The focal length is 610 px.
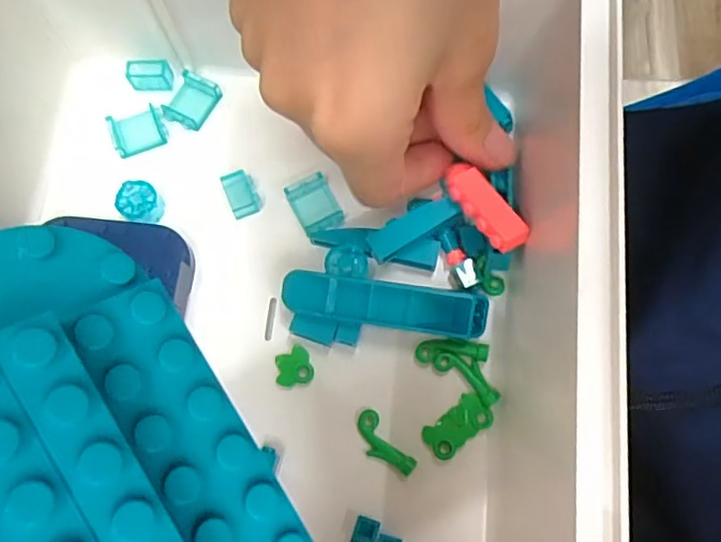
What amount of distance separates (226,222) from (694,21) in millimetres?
999

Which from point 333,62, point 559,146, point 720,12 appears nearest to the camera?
point 333,62

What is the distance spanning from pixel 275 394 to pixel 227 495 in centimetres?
13.3

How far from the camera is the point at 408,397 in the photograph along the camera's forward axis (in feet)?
0.712

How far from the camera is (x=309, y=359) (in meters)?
0.221

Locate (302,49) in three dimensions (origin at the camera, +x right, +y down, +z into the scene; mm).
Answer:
(-15, -57, 158)

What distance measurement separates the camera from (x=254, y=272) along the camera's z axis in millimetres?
234

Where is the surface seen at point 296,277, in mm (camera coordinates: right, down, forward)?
(-23, 2, 216)

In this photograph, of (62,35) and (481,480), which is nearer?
(481,480)

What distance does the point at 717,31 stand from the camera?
965 mm

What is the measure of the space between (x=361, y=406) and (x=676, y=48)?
0.999 meters

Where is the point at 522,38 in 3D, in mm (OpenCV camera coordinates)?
(57, -83, 218)

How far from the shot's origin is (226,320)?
0.230 m

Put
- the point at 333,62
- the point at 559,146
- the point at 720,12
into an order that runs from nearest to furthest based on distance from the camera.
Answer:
1. the point at 333,62
2. the point at 559,146
3. the point at 720,12

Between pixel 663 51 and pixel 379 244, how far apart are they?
96.4 centimetres

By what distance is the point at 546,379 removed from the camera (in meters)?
0.216

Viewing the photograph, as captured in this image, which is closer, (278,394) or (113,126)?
(278,394)

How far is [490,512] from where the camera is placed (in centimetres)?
20.3

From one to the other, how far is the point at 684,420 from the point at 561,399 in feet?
0.166

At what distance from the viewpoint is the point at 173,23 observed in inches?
9.03

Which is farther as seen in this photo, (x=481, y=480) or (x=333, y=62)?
(x=481, y=480)

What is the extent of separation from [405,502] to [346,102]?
133mm

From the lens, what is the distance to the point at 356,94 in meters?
0.156
